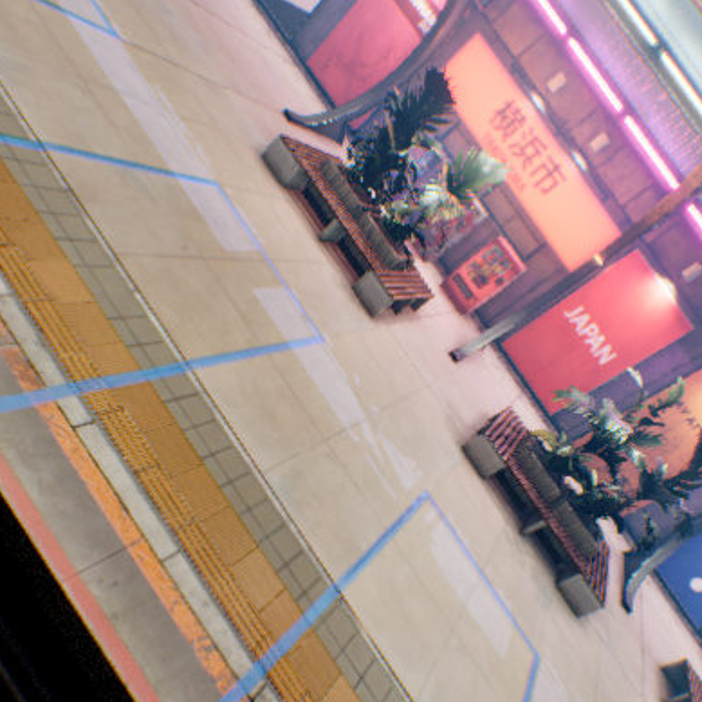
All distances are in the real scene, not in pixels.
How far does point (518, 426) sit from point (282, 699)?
907 centimetres

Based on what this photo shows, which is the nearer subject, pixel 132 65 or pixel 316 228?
pixel 132 65

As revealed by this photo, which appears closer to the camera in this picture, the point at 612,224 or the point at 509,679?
the point at 509,679

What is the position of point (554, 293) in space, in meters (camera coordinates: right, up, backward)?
(5.32, 1.42, -15.29)

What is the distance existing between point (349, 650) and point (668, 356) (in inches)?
531

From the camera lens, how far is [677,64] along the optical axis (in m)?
11.5

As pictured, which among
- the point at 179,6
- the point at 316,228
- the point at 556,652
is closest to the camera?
the point at 556,652

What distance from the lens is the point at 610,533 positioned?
15.6 metres

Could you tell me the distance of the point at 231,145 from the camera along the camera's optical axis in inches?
449

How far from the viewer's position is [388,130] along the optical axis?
1197 centimetres

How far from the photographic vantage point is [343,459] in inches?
303

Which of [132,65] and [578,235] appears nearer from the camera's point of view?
[132,65]

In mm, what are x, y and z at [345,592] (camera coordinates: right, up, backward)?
(-62, -2684, -6076)

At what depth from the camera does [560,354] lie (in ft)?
54.5

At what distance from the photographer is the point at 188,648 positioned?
439 cm

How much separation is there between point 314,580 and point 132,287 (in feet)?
12.6

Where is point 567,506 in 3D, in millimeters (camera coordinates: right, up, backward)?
(4241, -3062, -10890)

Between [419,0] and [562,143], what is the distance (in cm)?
564

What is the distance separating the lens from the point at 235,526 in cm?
556

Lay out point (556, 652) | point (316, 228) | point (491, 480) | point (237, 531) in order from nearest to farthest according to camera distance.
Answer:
point (237, 531) → point (556, 652) → point (491, 480) → point (316, 228)

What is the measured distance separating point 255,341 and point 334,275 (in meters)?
3.91

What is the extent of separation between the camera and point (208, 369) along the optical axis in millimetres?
6755

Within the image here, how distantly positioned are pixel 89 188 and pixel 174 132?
3079mm
